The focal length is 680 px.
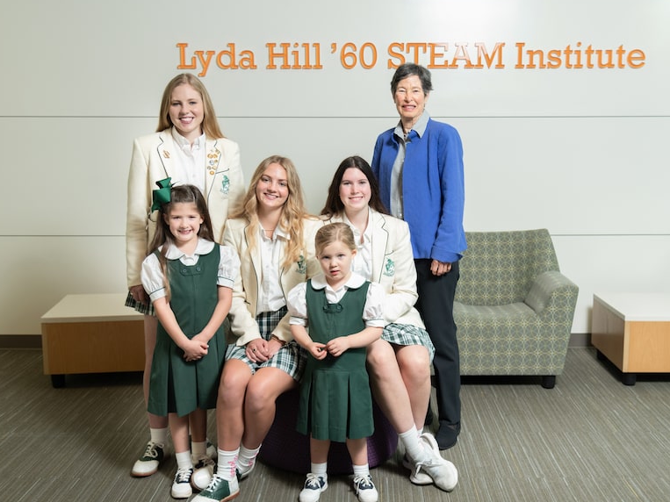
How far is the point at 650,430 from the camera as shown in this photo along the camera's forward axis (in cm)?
320

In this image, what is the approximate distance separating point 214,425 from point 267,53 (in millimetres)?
2238

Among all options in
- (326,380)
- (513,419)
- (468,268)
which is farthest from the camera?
(468,268)

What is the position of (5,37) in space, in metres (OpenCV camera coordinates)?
(-2.03, -1.32, 4.18)

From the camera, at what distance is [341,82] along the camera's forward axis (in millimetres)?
4221

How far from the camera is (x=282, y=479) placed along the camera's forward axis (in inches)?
109

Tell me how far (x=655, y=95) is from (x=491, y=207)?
47.8 inches

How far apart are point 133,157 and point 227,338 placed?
908mm

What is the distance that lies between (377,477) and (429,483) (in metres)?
0.21

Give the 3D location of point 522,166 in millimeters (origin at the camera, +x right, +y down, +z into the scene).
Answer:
(1180, -535, 4324)

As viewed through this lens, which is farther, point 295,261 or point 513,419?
point 513,419

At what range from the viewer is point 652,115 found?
429 cm

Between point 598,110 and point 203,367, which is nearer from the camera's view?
point 203,367

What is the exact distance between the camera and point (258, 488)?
106 inches

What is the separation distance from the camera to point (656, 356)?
3760 mm

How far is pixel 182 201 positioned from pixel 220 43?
1918 mm

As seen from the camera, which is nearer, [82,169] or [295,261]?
[295,261]

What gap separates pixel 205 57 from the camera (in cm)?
416

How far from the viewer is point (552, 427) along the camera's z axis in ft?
10.6

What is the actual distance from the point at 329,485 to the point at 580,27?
3117mm

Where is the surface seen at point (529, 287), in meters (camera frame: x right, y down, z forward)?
(1.16, 0.22, 4.09)

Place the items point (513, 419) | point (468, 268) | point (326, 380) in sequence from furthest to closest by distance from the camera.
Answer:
point (468, 268) → point (513, 419) → point (326, 380)

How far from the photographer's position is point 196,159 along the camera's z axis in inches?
110
